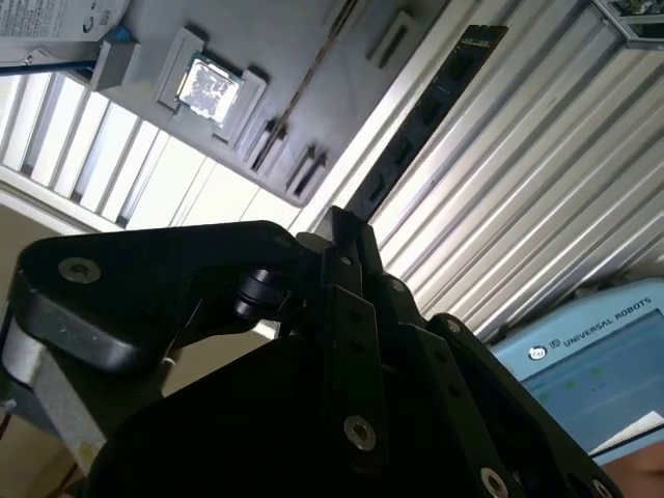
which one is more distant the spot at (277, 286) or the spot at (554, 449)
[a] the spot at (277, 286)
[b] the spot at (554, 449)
a
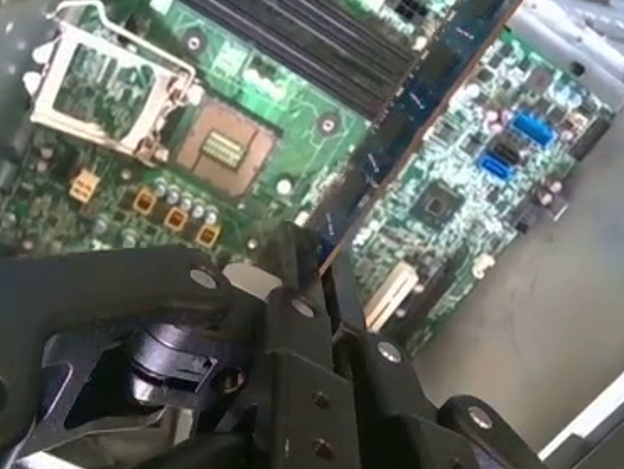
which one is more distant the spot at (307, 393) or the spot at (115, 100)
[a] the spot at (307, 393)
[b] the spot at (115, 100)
b
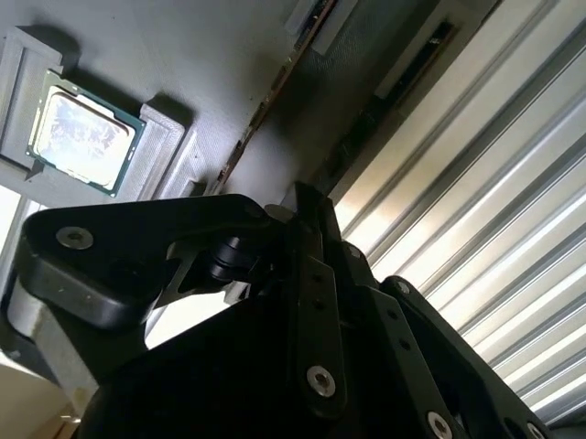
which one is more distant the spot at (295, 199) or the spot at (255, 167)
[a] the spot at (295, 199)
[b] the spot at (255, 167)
b
